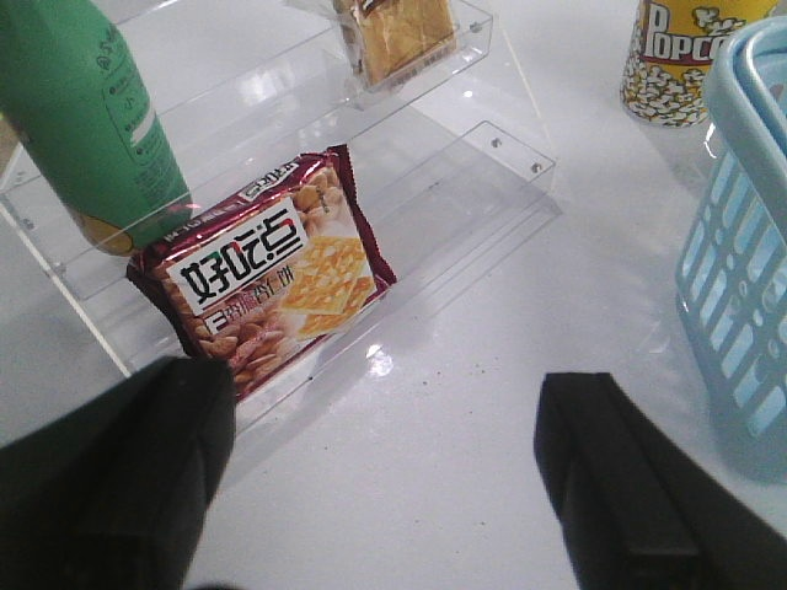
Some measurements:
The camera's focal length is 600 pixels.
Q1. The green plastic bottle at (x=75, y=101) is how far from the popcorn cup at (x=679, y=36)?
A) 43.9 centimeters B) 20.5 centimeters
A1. A)

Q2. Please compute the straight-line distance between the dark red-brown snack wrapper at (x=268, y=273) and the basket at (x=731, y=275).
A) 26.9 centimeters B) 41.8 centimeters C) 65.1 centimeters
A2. A)

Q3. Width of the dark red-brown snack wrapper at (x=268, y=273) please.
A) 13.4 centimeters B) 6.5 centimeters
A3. A)

